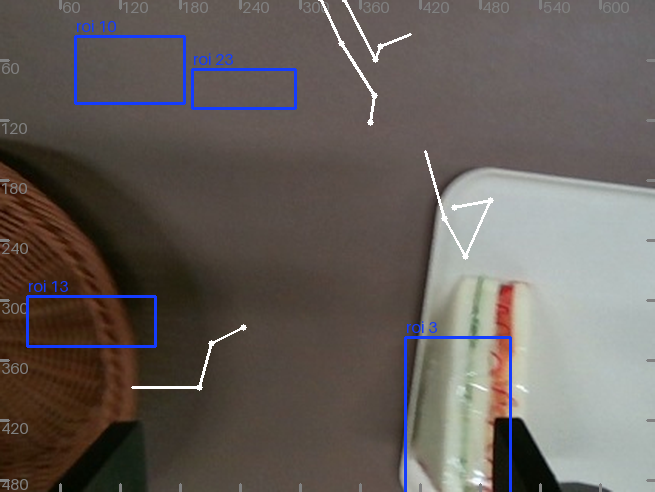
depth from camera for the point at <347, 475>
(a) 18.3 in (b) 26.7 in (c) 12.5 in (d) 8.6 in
a
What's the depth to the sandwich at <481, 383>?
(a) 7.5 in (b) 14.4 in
b
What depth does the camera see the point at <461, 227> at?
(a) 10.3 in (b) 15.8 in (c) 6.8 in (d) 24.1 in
b
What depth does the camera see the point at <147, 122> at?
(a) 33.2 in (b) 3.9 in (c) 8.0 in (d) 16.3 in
d
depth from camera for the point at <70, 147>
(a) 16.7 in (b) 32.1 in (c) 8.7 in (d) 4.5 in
a
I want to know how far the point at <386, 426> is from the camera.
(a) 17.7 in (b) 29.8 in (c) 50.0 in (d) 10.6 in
a
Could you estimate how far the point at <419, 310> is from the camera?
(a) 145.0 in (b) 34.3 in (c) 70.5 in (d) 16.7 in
d
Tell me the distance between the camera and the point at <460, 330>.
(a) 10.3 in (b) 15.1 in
b
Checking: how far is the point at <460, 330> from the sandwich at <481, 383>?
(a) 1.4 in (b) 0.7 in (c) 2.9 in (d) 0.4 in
a
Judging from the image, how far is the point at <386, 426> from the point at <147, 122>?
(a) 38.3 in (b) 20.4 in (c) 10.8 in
c
